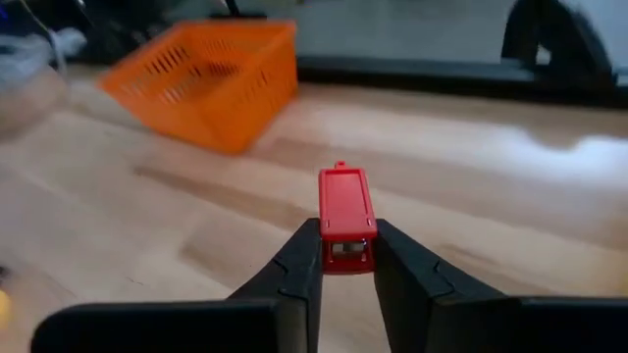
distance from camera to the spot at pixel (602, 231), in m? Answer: 0.145 m.
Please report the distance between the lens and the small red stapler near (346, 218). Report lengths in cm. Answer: 9.8 cm.
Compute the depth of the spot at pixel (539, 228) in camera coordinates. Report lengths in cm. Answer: 15.4 cm.
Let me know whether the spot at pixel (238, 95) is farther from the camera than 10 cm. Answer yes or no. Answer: Yes.
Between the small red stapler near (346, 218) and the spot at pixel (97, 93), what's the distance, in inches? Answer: 17.9 in.
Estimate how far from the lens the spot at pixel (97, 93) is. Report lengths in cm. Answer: 41.4 cm.
